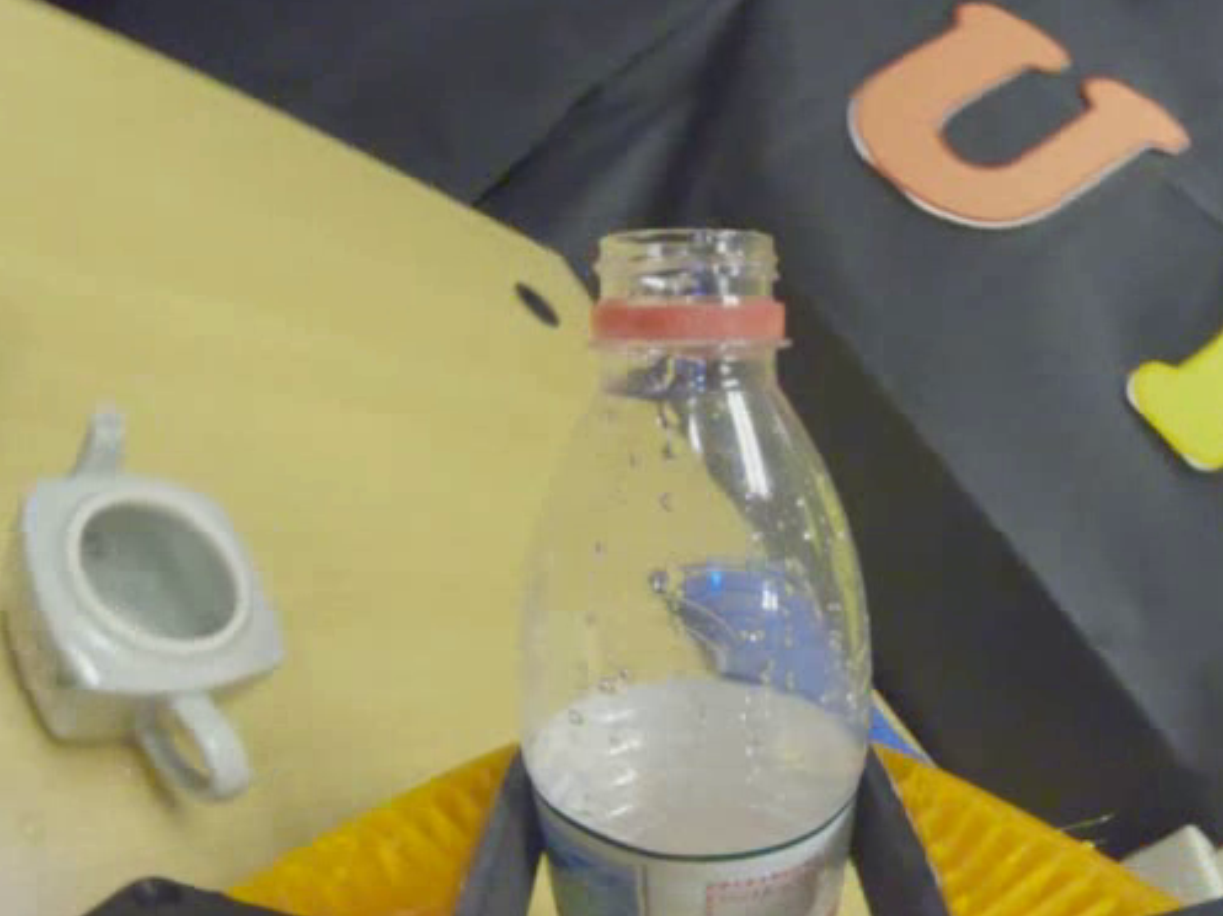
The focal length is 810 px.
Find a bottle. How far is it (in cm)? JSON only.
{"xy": [690, 619], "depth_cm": 10.9}
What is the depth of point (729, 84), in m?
0.739
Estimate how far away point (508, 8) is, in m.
0.786
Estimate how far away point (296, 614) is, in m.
0.250
